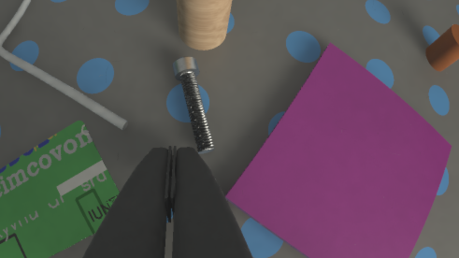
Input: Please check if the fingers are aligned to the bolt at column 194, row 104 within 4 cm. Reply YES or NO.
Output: YES.
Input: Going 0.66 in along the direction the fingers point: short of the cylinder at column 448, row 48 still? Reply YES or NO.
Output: YES.
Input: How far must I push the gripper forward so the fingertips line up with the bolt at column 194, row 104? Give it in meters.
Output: Close to 0.019 m.
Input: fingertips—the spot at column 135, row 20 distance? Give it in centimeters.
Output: 8.6 cm.
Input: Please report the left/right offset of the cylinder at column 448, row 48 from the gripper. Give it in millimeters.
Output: 173 mm right or so.
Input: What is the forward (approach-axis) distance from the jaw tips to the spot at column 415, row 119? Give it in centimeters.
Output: Roughly 1.3 cm.
